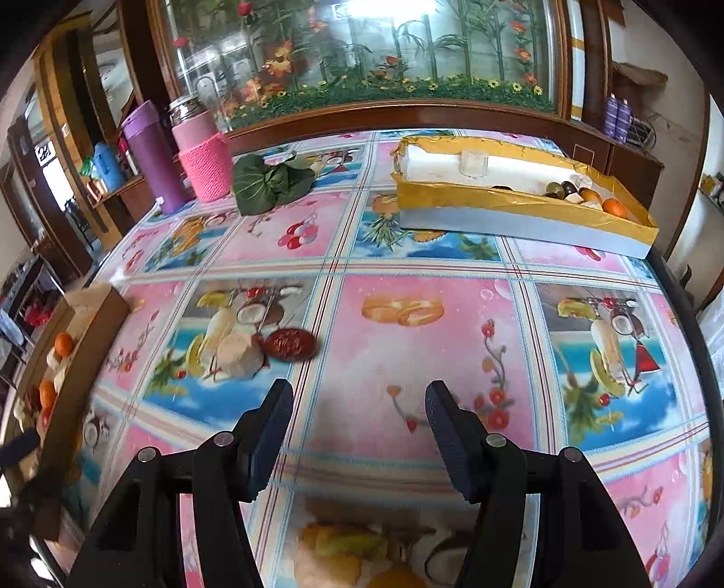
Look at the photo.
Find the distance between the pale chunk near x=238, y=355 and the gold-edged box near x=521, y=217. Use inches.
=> I'd say 9.3in.
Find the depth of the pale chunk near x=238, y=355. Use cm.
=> 15.1cm.
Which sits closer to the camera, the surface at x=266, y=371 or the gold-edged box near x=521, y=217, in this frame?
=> Looks like the surface at x=266, y=371.
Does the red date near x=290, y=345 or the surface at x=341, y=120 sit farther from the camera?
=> Probably the surface at x=341, y=120.
